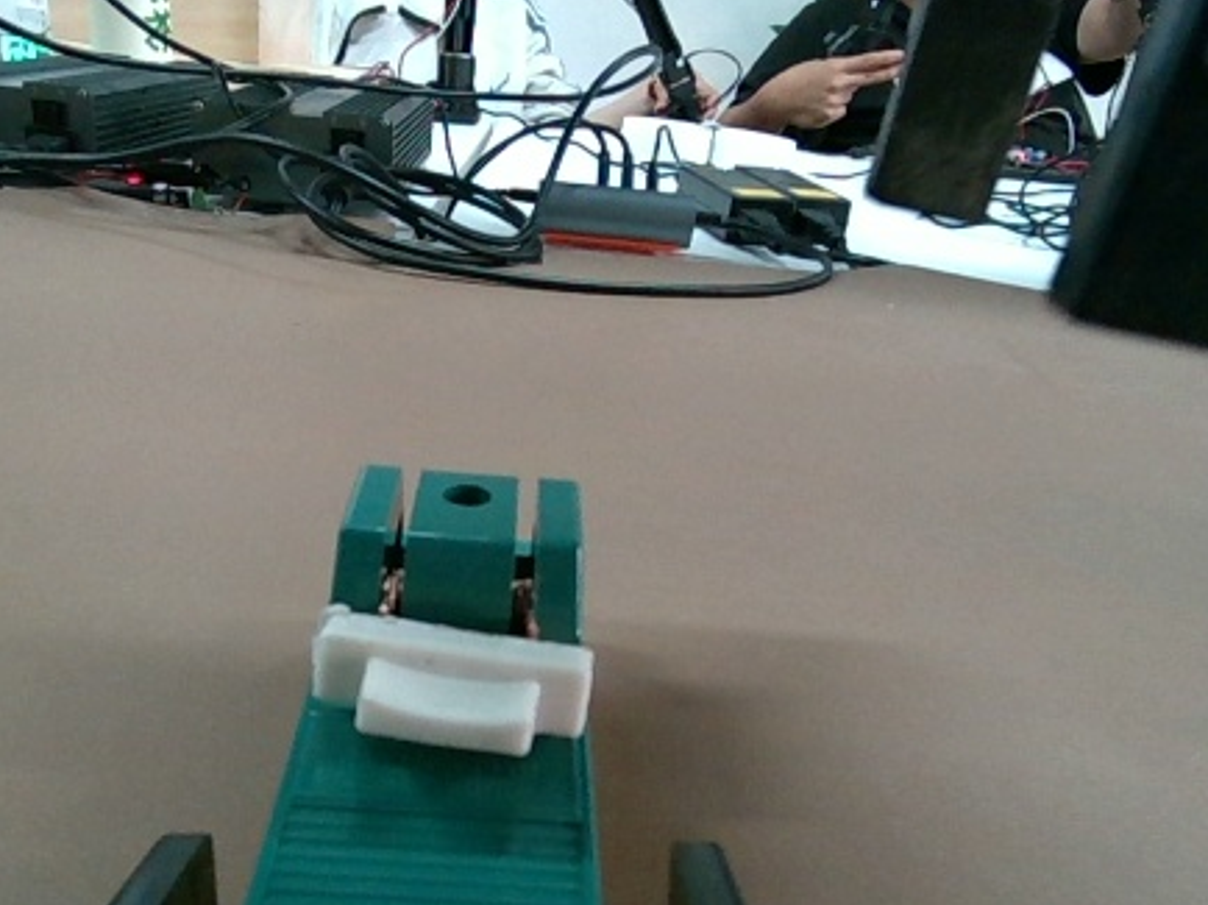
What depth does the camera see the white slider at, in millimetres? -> 142
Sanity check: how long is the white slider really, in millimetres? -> 37
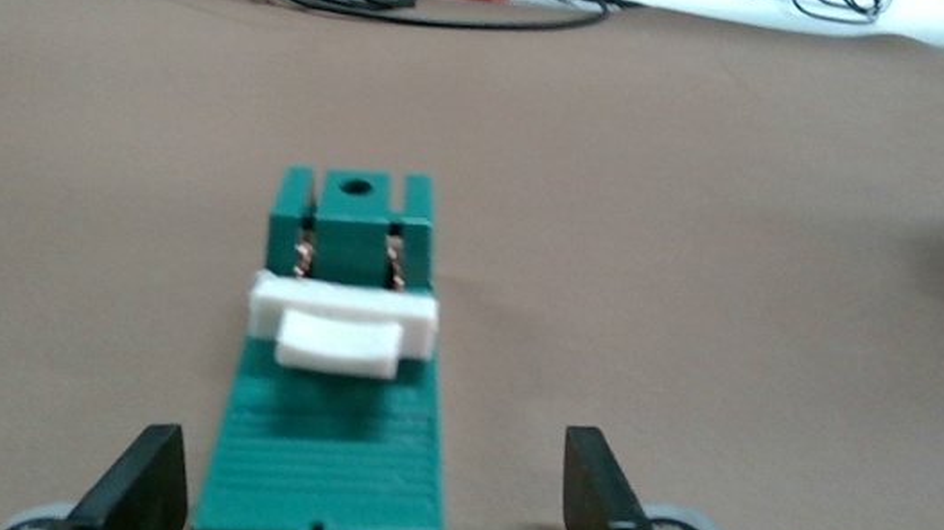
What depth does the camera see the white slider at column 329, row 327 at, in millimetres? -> 137
